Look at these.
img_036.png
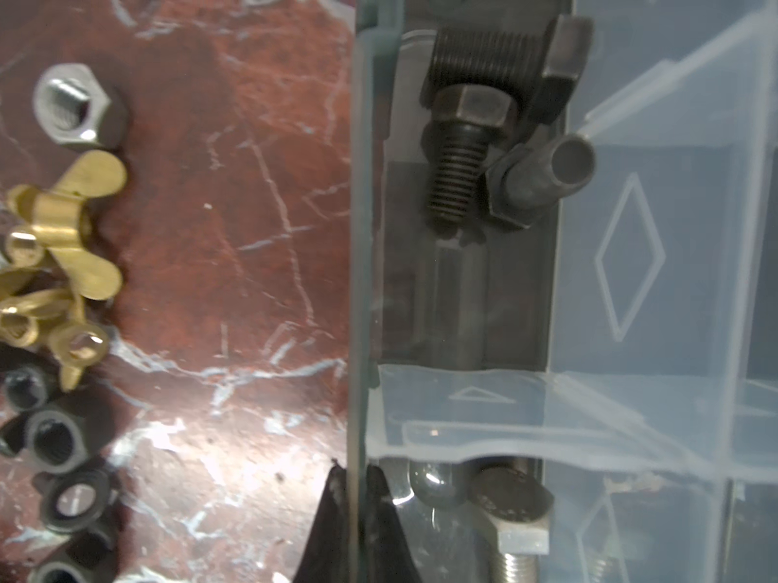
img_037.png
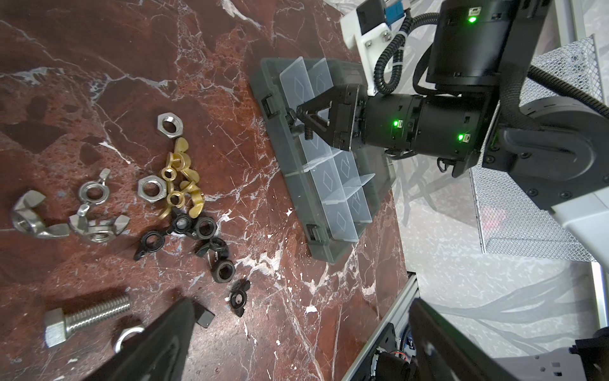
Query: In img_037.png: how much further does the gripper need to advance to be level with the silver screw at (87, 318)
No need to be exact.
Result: Approximately 2 in
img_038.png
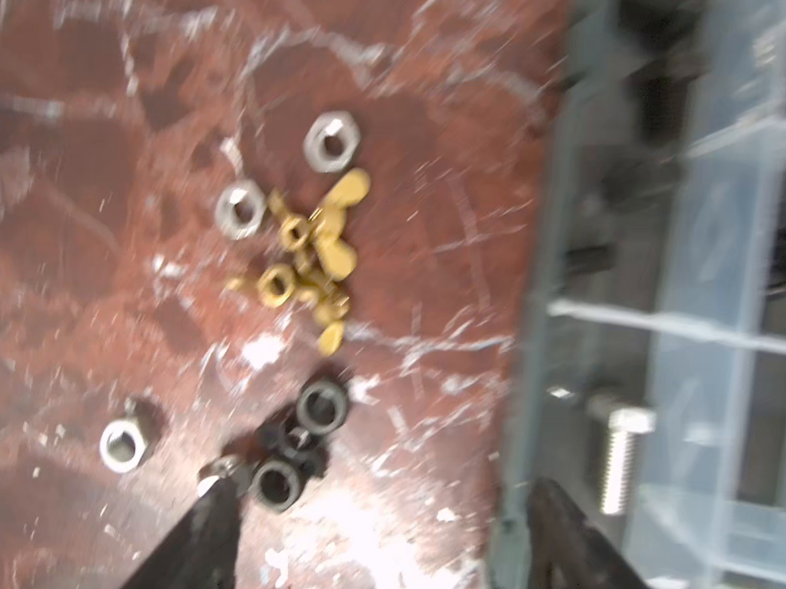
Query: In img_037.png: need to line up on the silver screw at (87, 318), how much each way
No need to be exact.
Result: Left 7 in; down 3 in
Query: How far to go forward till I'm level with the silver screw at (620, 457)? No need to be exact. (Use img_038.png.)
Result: Approximately 3 in
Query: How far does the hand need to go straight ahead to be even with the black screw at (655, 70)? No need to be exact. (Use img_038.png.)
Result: Approximately 6 in
